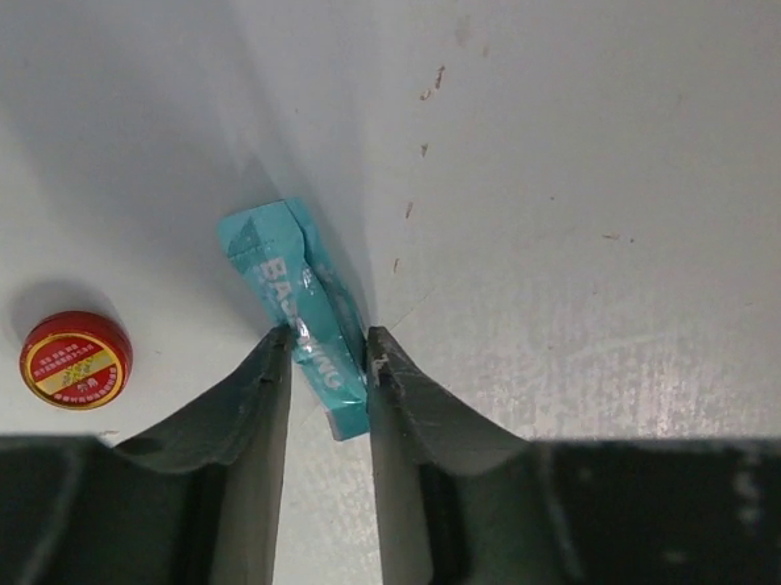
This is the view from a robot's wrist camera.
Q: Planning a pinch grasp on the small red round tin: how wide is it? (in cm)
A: 2.6 cm
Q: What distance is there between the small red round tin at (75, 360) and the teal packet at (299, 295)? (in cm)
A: 5.7 cm
